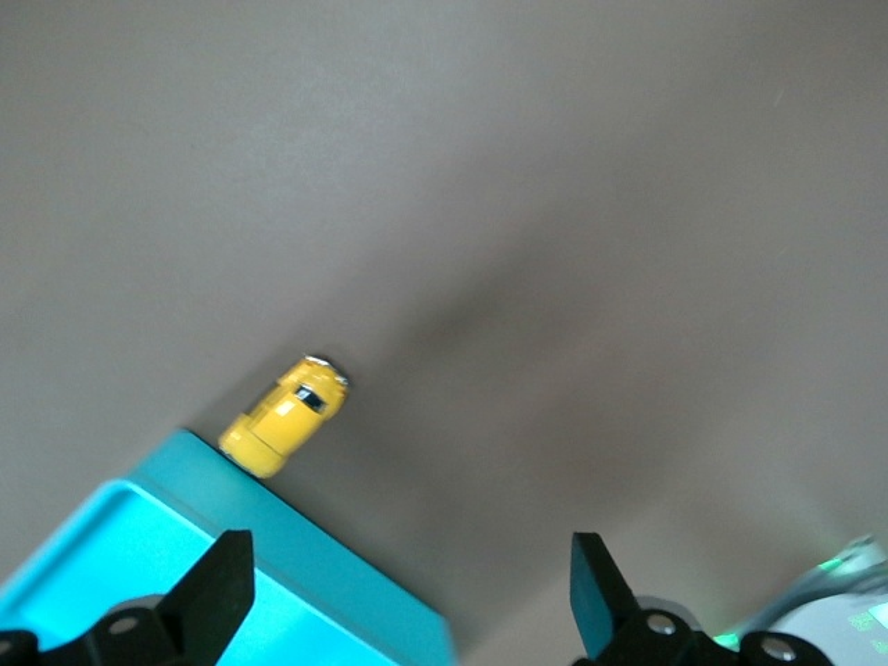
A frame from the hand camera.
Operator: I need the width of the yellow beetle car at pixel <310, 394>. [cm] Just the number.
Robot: 4.6
